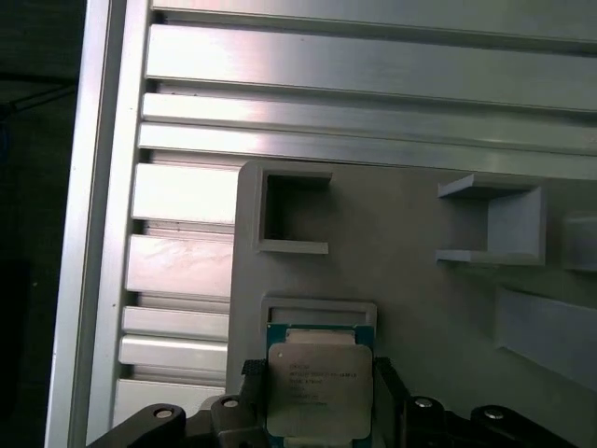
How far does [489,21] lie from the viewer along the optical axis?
0.684 ft

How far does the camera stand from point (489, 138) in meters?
0.21

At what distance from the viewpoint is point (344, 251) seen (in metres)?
0.20

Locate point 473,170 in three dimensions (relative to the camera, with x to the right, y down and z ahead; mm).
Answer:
(99, -32, 206)

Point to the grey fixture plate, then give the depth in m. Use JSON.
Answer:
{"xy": [410, 299], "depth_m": 0.196}

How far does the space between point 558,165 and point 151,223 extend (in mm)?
231

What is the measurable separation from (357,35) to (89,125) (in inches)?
6.34

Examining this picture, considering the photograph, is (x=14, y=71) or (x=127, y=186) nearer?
(x=127, y=186)

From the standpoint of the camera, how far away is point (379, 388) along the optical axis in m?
0.14

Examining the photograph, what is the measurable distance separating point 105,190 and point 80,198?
1.4 centimetres

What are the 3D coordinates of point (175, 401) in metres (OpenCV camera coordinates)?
(-0.066, 0.096, 0.202)

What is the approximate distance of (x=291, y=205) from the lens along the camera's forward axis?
0.652ft

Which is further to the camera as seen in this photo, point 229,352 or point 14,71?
point 14,71

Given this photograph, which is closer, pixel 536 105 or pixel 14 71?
pixel 536 105

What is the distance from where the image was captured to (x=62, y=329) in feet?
0.67

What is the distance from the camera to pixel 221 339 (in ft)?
0.67

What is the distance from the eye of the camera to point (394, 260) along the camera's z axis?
0.647 ft

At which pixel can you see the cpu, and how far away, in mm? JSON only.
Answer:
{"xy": [319, 390], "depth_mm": 148}

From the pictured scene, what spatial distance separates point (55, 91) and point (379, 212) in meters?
1.11
